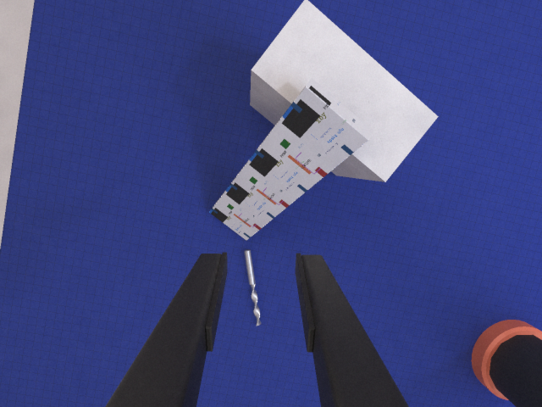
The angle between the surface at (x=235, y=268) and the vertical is 90°.
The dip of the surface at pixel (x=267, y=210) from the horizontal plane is 51°.
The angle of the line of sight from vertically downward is 8°.
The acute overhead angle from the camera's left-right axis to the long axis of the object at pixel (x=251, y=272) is 82°.
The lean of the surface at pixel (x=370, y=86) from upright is 90°.
